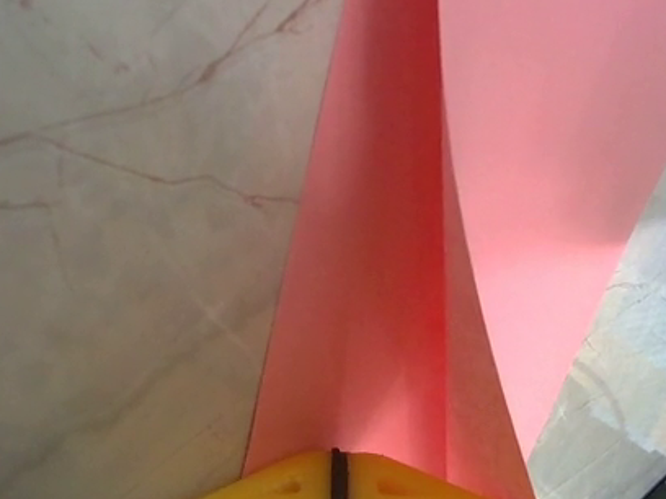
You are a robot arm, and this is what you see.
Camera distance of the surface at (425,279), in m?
0.089

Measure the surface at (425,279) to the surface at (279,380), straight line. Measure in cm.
2.5

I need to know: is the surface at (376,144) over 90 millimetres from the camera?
no

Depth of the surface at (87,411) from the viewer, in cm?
6.0

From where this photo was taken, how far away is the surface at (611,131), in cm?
11.1

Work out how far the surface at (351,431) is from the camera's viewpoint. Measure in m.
0.094

